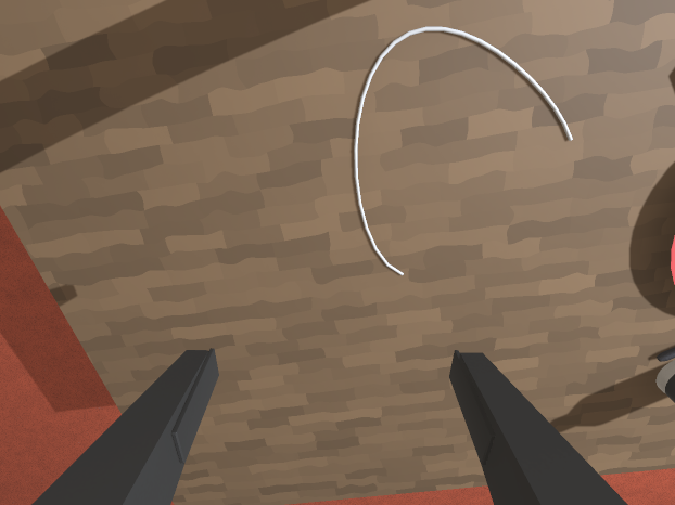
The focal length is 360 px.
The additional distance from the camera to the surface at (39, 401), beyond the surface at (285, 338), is 37.8 inches.
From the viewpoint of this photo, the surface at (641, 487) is 65.4 inches away.
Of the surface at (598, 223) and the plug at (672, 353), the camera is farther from the plug at (672, 353).
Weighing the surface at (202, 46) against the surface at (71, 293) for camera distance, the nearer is the surface at (202, 46).
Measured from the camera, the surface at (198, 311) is 17.3 inches away.
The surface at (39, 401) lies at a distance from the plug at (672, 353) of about 75.9 inches.
